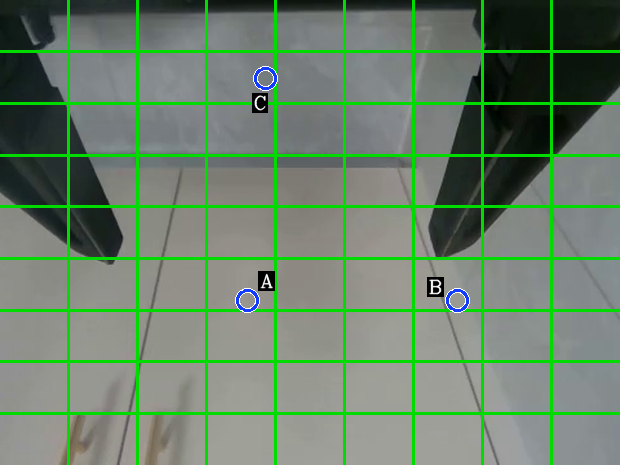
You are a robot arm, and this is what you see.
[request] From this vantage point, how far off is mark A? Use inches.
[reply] Estimated at 21.2 inches.
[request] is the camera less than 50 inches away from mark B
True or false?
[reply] True
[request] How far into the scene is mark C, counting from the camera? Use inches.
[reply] It's roughly 29.0 inches from the lens.
